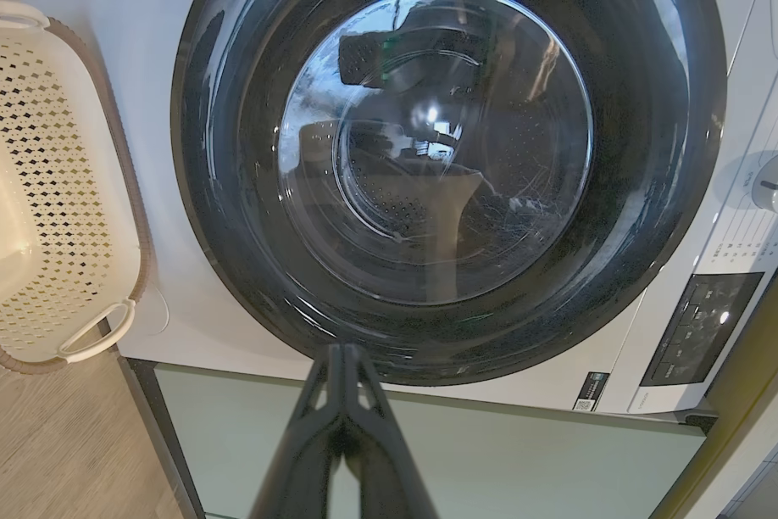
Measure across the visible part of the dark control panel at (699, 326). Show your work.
Real span ≈ 13.9 cm
Opposite edges: (667, 385), (728, 275)
Apparent span = sqrt((728 - 667)^2 + (385 - 275)^2) = 126 px
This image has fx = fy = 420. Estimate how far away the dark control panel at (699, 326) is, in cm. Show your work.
Depth = focal length * real span / apparent span = 420 * 13.9 / 126 = 46.3 cm
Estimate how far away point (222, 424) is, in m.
0.688
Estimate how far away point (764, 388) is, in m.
0.428
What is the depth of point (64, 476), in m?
0.596
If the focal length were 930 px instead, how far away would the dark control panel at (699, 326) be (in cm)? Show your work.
Depth = focal length * real span / apparent span = 930 * 13.9 / 126 = 102.6 cm
